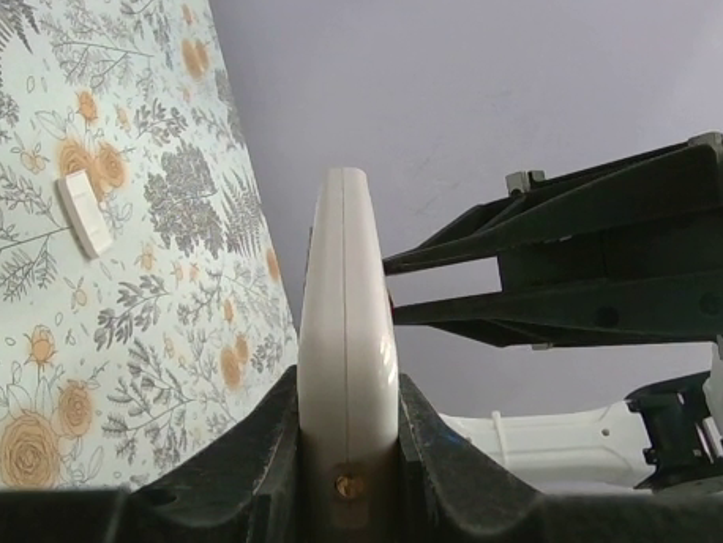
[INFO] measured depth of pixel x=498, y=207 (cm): 26.3
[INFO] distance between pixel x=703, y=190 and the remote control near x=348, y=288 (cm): 14.5
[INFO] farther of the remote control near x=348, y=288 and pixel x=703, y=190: pixel x=703, y=190
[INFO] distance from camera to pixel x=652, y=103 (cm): 72.8
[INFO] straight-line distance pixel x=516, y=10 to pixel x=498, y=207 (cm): 55.3
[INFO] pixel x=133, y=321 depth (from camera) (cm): 39.4
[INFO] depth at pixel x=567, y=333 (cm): 25.2
